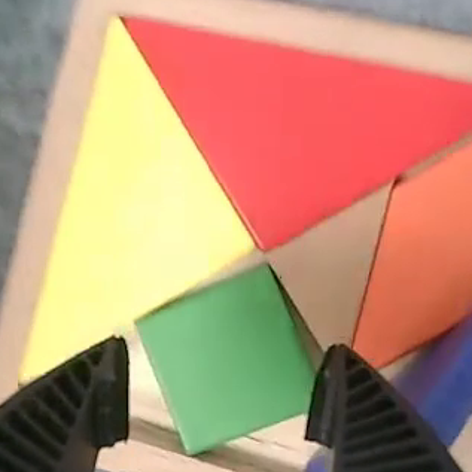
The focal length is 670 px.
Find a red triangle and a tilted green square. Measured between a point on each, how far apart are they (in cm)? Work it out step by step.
Red triangle: at (295, 121), depth ≈ 16.7 cm
Tilted green square: at (224, 356), depth ≈ 16.7 cm
Offset across the image ≈ 6.1 cm
Depth offset = 16.7 - 16.7 = 0.0 cm
Straight-line distance = √(offset across the image² + depth offset²) = √(6.1² + 0.0²) = 6.1 cm
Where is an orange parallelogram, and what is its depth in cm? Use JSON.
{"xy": [437, 247], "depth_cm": 15.9}
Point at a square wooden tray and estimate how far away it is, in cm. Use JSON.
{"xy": [325, 37], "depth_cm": 16.4}
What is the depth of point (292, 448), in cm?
17.0
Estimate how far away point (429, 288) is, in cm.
16.0
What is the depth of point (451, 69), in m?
0.16
